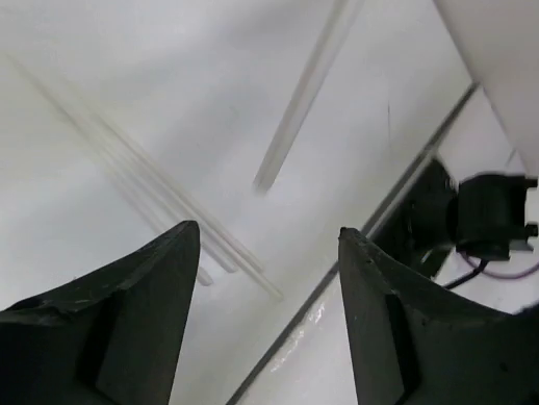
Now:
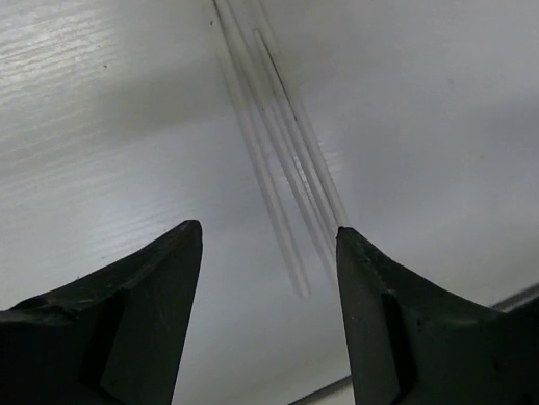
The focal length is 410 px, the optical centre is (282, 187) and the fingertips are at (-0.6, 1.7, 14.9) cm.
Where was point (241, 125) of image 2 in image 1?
[124, 195]
